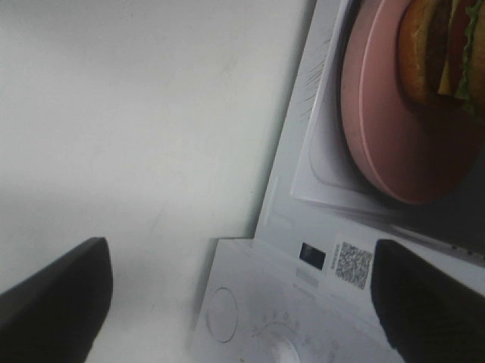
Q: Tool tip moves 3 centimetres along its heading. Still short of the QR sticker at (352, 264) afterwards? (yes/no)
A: Yes.
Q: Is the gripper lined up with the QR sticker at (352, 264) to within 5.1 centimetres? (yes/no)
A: No.
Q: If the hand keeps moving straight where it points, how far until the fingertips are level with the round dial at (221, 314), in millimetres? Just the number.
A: 122
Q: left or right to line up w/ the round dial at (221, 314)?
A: left
